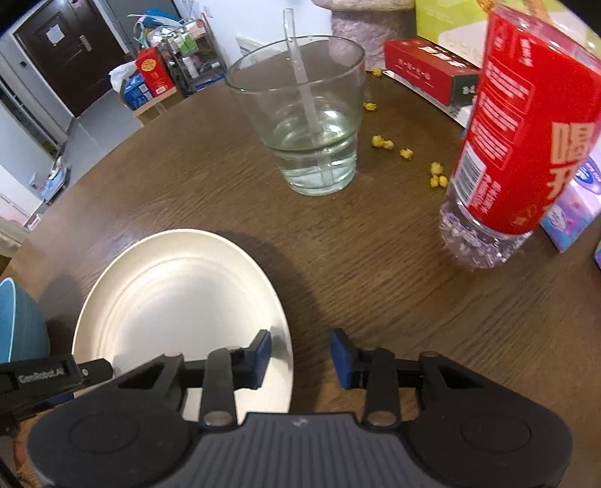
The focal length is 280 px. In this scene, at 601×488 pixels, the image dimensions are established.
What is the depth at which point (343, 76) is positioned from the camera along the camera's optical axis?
12.1cm

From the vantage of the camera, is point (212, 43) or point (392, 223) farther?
point (212, 43)

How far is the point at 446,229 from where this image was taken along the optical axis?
17.3 centimetres

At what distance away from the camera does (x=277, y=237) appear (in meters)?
0.21

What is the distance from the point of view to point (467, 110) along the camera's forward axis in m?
0.20

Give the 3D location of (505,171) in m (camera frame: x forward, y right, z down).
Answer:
(0.093, 0.089, -0.043)

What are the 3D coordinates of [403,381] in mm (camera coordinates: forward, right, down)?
(86, 35, 38)

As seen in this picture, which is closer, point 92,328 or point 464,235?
point 464,235

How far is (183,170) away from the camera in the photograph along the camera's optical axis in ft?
0.89

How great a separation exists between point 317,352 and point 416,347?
62 mm

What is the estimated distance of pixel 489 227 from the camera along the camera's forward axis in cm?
12.8

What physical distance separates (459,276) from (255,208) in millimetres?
166

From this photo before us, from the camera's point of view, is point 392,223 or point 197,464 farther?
point 392,223

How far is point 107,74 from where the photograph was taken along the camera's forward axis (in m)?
2.61

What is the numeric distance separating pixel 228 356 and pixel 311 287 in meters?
0.11

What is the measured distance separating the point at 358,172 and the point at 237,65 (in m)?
0.13

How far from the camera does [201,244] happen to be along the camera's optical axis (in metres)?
0.19

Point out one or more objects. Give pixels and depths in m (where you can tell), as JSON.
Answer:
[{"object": "red box", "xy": [428, 71], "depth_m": 0.194}, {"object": "red-labelled plastic bottle", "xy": [507, 158], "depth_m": 0.087}, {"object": "clear glass", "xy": [301, 124]}]
